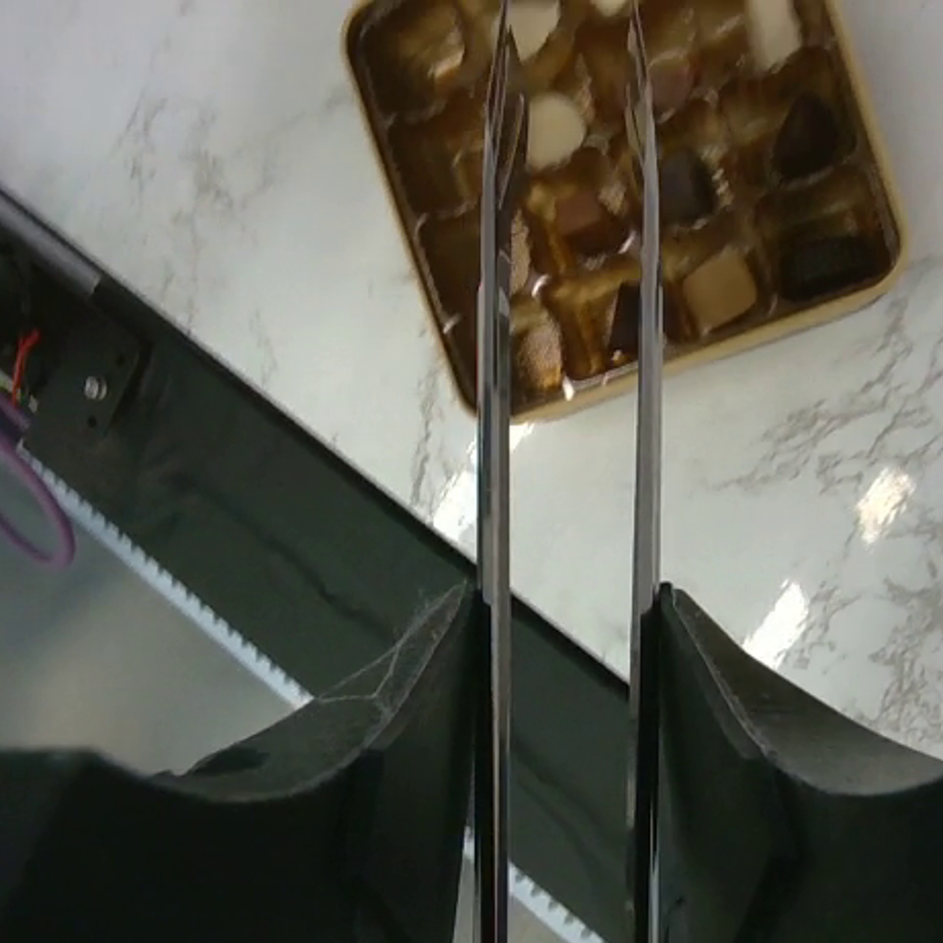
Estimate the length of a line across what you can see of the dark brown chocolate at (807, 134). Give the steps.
True size: about 2.8 cm
Edge pixels: (807, 95), (807, 174)
Size in pixels = 174 - 95 = 79 px
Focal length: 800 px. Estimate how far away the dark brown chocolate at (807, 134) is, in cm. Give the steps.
Distance from the camera = focal length * true size / size in pixels = 800 * 2.8 / 79 = 28.4 cm
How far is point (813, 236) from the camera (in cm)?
31.6
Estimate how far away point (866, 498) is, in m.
0.34
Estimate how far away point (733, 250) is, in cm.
32.3
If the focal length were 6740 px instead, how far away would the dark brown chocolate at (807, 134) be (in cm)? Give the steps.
Distance from the camera = focal length * true size / size in pixels = 6740 * 2.8 / 79 = 238.9 cm
